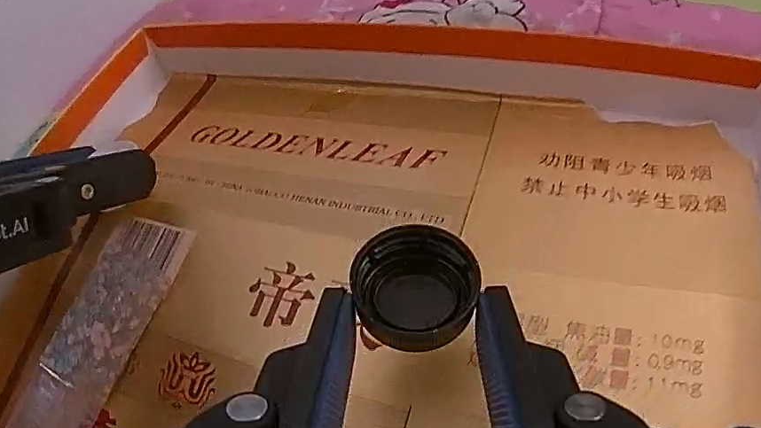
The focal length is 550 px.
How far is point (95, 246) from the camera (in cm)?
19.0
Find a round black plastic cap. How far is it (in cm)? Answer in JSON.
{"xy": [418, 291], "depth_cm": 12.7}
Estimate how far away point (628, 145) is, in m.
0.197
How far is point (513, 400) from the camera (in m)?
0.083
